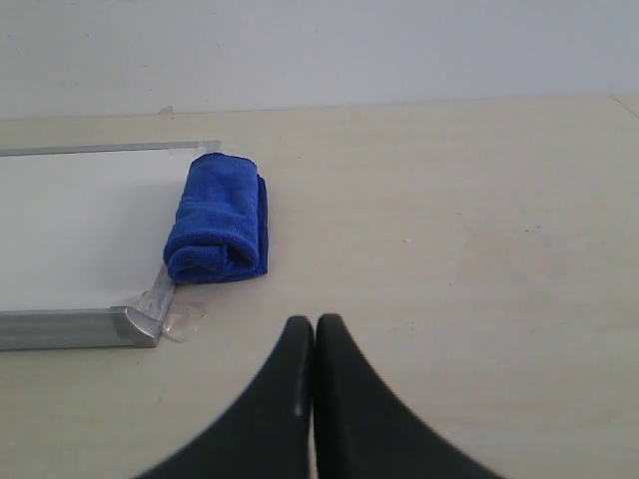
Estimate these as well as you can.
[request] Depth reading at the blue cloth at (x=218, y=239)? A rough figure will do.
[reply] 37 cm from the camera.
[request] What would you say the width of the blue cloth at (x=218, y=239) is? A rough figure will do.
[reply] Best guess: 8 cm.
